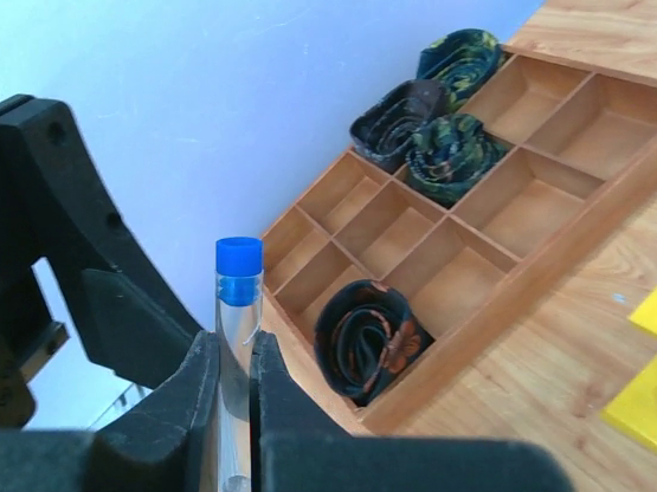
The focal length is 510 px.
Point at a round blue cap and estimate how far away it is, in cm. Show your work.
Location: (243, 260)
Edges: (217, 257), (262, 257)
Span in the image = 262 - 217 = 45 px
Actual span: about 1.0 cm
Distance = focal length * actual span / span in the image = 510 * 1.0 / 45 = 11.3 cm
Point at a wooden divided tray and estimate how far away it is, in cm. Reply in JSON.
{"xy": [603, 129], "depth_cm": 43.8}
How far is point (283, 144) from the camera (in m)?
0.574
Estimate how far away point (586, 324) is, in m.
0.372
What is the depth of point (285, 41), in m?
0.519
